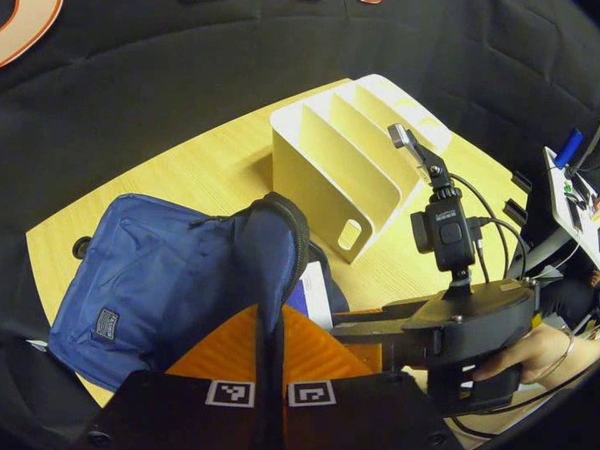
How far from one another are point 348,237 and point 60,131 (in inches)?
22.42

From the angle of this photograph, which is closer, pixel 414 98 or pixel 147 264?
pixel 147 264

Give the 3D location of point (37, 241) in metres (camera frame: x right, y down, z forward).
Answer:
(-0.579, 0.063, 0.381)

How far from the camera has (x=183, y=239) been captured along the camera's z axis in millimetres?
353

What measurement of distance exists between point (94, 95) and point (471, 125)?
5.260 feet

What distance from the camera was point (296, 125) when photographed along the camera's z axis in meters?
0.445

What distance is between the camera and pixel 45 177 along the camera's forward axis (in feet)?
1.097

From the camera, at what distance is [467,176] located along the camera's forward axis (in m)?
0.606

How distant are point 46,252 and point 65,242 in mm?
62

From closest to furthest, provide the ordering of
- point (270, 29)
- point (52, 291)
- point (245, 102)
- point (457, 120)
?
point (52, 291)
point (270, 29)
point (245, 102)
point (457, 120)

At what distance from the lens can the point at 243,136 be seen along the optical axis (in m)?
0.619

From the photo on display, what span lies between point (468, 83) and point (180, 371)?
5.012 feet

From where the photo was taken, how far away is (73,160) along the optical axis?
0.367 meters

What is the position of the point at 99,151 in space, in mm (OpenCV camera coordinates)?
(-398, -162, 404)

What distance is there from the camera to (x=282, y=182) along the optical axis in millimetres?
471

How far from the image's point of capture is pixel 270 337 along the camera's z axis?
4.40 inches

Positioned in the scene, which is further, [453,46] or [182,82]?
[453,46]

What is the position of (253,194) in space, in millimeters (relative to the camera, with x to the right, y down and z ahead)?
(-93, -70, 531)

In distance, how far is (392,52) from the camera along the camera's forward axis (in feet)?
2.921

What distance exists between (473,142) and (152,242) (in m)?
1.593

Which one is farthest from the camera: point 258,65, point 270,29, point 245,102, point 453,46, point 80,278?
point 453,46

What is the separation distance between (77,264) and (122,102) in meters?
0.372

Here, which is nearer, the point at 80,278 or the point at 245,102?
the point at 80,278
